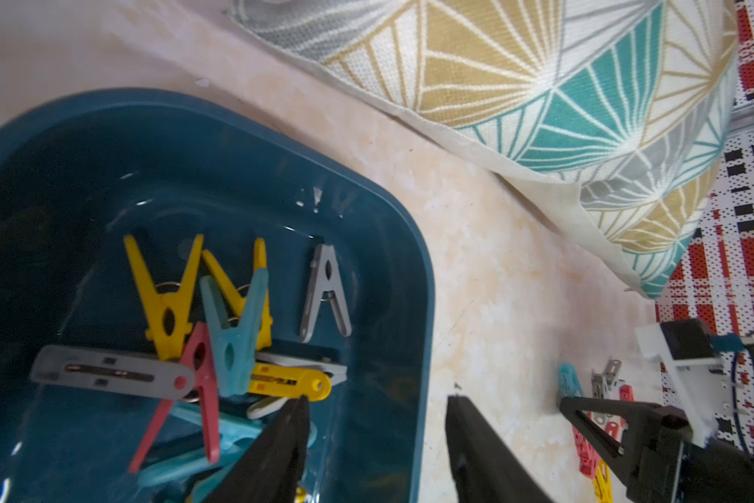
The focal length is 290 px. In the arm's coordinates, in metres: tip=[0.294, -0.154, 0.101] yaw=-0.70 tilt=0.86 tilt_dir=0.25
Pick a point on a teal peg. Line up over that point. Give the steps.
Teal peg: pixel (235, 335)
Where the gripper would land: (311, 379)
Offset right in the image ≈ -0.035 m
Offset up in the image ≈ 0.021 m
Image right, in the arm's axes = (cos(yaw), sin(yaw)) = (cos(-0.70), sin(-0.70)) = (0.765, -0.644)
Image up, in the arm's axes = (-sin(yaw), cos(yaw)) = (0.644, 0.765)
Move = offset right × image right + offset up × image up = -0.035 × (0.765, -0.644) + 0.021 × (0.644, 0.765) = (-0.013, 0.039) m
Goal = tip + move = (0.294, -0.154) + (-0.013, 0.039) = (0.281, -0.115) m
Distance to move = √((-0.013)² + 0.039²) = 0.041 m
Lined up already (within 0.02 m)? 0.041 ≥ 0.02, so no
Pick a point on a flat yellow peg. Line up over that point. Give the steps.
Flat yellow peg: pixel (288, 383)
Where the gripper would land: (311, 379)
Offset right in the image ≈ -0.009 m
Offset up in the image ≈ -0.002 m
Image right, in the arm's axes = (cos(yaw), sin(yaw)) = (cos(-0.70), sin(-0.70)) = (0.765, -0.644)
Image up, in the arm's axes = (-sin(yaw), cos(yaw)) = (0.644, 0.765)
Move = offset right × image right + offset up × image up = -0.009 × (0.765, -0.644) + (-0.002) × (0.644, 0.765) = (-0.008, 0.004) m
Goal = tip + move = (0.294, -0.154) + (-0.008, 0.004) = (0.286, -0.150) m
Distance to move = √((-0.008)² + 0.004²) = 0.009 m
Lined up already (within 0.02 m)? 0.009 < 0.02, so yes
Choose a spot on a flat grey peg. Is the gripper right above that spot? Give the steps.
Flat grey peg: pixel (111, 371)
Where the gripper would land: (311, 379)
Offset right in the image ≈ -0.079 m
Offset up in the image ≈ 0.010 m
Image right, in the arm's axes = (cos(yaw), sin(yaw)) = (cos(-0.70), sin(-0.70)) = (0.765, -0.644)
Image up, in the arm's axes = (-sin(yaw), cos(yaw)) = (0.644, 0.765)
Move = offset right × image right + offset up × image up = -0.079 × (0.765, -0.644) + 0.010 × (0.644, 0.765) = (-0.054, 0.059) m
Goal = tip + move = (0.294, -0.154) + (-0.054, 0.059) = (0.240, -0.095) m
Distance to move = √((-0.054)² + 0.059²) = 0.080 m
Lined up (within 0.02 m)? 0.080 ≥ 0.02, so no
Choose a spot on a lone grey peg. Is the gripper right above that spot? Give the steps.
Lone grey peg: pixel (326, 295)
Where the gripper would land: (311, 379)
Offset right in the image ≈ 0.018 m
Offset up in the image ≈ 0.040 m
Image right, in the arm's axes = (cos(yaw), sin(yaw)) = (cos(-0.70), sin(-0.70)) = (0.765, -0.644)
Image up, in the arm's axes = (-sin(yaw), cos(yaw)) = (0.644, 0.765)
Move = offset right × image right + offset up × image up = 0.018 × (0.765, -0.644) + 0.040 × (0.644, 0.765) = (0.040, 0.019) m
Goal = tip + move = (0.294, -0.154) + (0.040, 0.019) = (0.334, -0.135) m
Distance to move = √(0.040² + 0.019²) = 0.044 m
Lined up (within 0.02 m)? 0.044 ≥ 0.02, so no
